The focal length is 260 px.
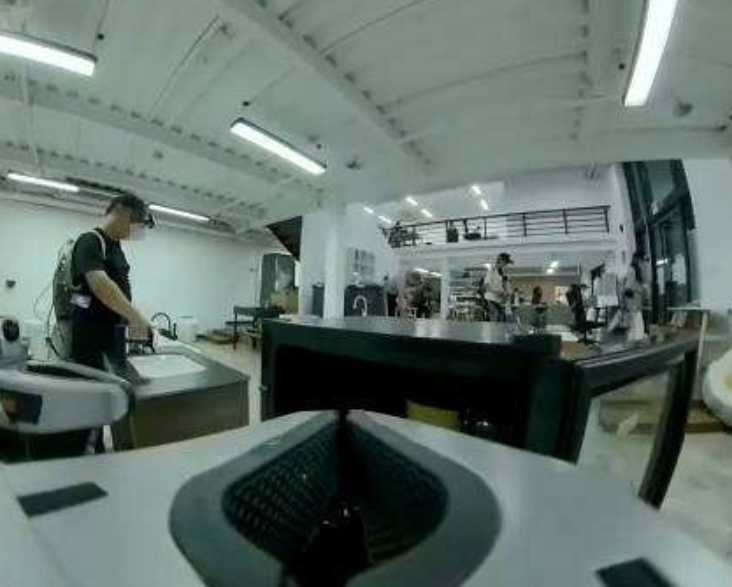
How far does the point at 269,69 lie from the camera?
6.252 ft

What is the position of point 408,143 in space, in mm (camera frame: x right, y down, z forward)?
(586, -1996, 3200)

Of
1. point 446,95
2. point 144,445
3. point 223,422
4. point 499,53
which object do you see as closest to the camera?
point 144,445

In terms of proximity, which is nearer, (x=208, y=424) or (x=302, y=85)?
(x=208, y=424)

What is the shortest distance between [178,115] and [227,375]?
10.790ft

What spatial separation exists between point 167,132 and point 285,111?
176.1 cm

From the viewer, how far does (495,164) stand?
3495 millimetres

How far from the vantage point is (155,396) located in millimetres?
773

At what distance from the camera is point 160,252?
4663 mm

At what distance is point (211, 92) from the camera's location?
2.099m

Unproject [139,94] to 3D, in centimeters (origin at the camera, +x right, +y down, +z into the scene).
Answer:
(-255.7, -225.4, 189.9)

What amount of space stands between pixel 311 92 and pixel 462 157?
2.295 m

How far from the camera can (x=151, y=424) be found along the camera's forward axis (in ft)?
2.445

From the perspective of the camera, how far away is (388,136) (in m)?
2.807

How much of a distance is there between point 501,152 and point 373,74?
6.987 ft

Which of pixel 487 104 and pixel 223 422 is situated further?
pixel 487 104

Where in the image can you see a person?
(104, 292)

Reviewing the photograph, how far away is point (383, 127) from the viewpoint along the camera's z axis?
269.5 cm
